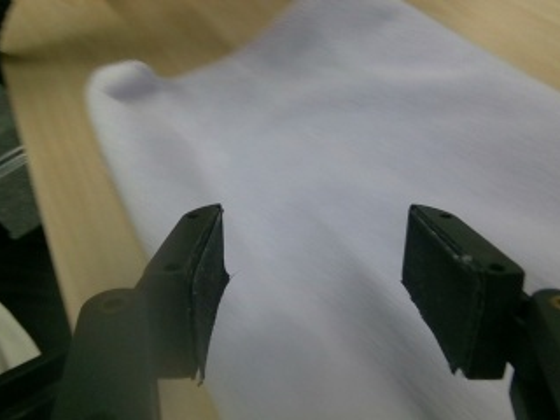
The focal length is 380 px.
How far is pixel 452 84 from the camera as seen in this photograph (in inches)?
7.80

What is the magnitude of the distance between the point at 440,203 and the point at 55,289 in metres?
0.252

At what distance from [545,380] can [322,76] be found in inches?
7.50

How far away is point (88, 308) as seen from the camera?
0.066 m

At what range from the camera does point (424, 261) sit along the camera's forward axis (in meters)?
0.091

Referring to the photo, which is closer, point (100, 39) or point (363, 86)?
point (363, 86)

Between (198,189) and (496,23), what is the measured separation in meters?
0.192

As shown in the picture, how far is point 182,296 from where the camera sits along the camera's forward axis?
0.071 metres

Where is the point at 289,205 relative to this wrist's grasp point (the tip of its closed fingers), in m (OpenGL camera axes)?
(-0.005, 0.008, -0.065)

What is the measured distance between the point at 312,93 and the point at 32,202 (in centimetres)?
121.2

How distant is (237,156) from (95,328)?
14.6 cm

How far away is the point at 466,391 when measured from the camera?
12.7cm

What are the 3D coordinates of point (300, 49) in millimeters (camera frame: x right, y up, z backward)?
(13, 99, -235)

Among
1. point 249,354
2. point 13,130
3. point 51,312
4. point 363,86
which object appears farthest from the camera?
point 13,130

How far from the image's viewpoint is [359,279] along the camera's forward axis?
154 millimetres

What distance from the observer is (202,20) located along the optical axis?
0.273 meters

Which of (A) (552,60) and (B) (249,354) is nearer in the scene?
(B) (249,354)

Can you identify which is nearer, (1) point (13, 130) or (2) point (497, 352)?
(2) point (497, 352)

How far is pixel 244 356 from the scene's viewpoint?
0.146 meters

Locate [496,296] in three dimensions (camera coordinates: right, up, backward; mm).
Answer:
(39, -16, -69)

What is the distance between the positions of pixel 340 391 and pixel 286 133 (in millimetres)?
125

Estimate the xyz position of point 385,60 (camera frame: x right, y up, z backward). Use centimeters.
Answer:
(6.1, 8.6, -21.7)

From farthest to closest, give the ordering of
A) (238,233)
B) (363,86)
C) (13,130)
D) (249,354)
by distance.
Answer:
(13,130), (363,86), (238,233), (249,354)

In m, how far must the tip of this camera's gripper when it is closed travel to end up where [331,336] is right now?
0.054

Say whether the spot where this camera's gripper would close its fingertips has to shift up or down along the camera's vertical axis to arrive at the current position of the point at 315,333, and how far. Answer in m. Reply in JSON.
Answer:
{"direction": "down", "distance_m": 0.041}

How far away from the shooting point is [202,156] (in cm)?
20.4

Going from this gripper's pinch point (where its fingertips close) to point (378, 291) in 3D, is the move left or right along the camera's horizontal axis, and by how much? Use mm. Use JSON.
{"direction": "right", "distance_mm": 30}
